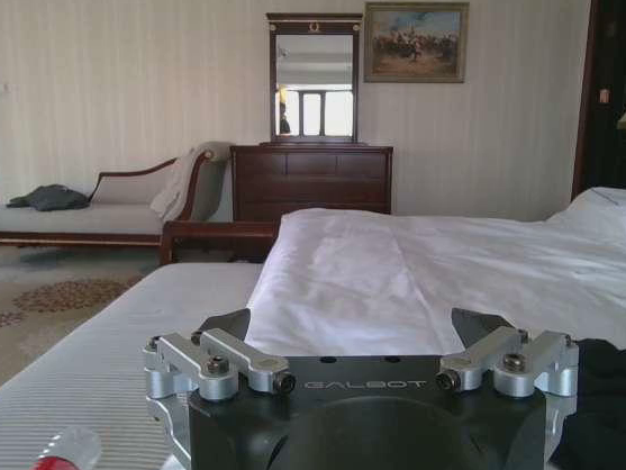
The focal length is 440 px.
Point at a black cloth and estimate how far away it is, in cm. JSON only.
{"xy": [54, 196], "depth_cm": 315.4}
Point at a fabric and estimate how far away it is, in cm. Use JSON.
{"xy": [99, 218], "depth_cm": 296.3}
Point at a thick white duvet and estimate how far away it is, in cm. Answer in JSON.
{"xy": [354, 282], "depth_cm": 89.9}
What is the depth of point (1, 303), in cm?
239.7
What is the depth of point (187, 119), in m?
3.524
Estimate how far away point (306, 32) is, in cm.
334.5
